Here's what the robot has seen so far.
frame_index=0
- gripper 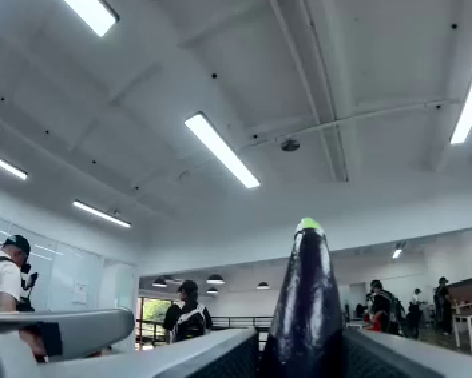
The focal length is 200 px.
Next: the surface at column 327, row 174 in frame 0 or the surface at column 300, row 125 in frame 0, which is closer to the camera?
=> The surface at column 300, row 125 in frame 0 is closer.
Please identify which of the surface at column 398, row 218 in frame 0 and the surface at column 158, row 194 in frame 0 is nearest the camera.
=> The surface at column 398, row 218 in frame 0 is closest.
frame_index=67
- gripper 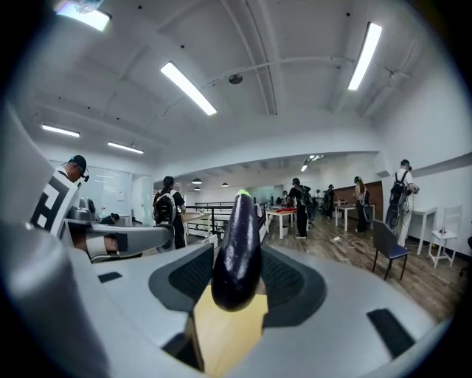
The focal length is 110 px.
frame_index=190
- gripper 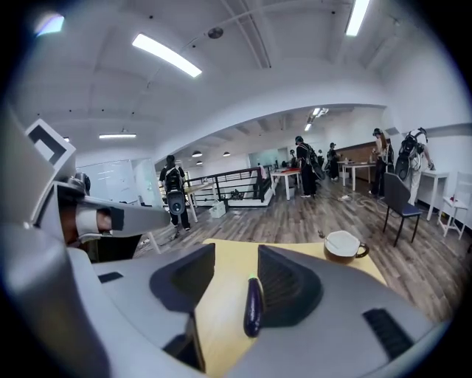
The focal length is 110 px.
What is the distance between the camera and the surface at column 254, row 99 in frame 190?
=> I'd say 2.35 m.
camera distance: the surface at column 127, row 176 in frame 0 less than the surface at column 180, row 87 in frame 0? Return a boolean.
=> false
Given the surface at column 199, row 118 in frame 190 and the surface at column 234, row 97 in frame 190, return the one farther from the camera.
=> The surface at column 199, row 118 in frame 190 sits farther back.
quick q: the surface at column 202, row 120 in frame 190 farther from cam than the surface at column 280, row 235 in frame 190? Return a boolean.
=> true
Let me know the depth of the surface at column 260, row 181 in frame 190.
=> It's roughly 2.82 m from the lens.
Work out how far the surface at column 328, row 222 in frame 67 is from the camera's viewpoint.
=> It's 4.03 m away.
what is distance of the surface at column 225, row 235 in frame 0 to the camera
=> Roughly 4.39 m from the viewpoint.
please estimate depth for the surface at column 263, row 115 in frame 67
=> The depth is 2.94 m.
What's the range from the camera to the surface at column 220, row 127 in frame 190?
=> I'd say 2.87 m.
